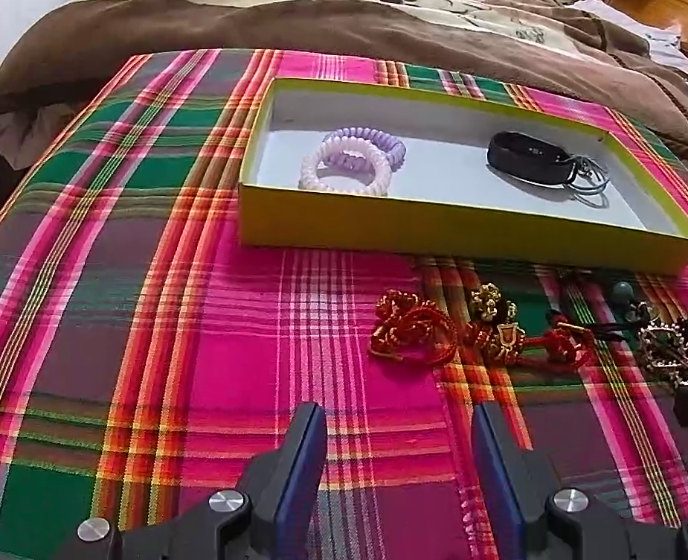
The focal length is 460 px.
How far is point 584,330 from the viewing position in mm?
187

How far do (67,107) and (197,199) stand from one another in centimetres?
67.0

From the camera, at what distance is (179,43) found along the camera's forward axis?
0.652 metres

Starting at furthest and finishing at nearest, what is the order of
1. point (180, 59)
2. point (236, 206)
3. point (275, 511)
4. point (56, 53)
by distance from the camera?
point (56, 53), point (180, 59), point (236, 206), point (275, 511)

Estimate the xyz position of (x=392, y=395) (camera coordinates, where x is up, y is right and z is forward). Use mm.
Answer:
(-44, 18, 170)

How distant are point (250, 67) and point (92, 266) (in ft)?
0.929

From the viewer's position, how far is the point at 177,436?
148 millimetres

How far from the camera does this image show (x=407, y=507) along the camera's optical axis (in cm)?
13.8

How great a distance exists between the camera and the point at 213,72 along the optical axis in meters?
0.385

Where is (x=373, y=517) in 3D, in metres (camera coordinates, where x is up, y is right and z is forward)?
(-0.077, 0.008, 0.135)

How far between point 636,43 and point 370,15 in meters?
0.999

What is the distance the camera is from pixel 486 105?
12.74 inches

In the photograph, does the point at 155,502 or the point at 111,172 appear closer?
the point at 155,502

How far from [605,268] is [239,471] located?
0.743 feet

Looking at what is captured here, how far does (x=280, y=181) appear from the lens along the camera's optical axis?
0.263 m

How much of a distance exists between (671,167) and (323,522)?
48.7 cm

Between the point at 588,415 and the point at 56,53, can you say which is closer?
the point at 588,415

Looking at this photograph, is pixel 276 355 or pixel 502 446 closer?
pixel 502 446

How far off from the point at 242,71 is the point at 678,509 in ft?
1.495

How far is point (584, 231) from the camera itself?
218 millimetres

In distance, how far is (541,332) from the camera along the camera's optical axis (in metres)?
0.202

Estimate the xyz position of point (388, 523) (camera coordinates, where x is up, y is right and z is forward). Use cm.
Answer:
(-7.9, 1.3, 13.4)

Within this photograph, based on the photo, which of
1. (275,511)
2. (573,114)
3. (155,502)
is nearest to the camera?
(275,511)
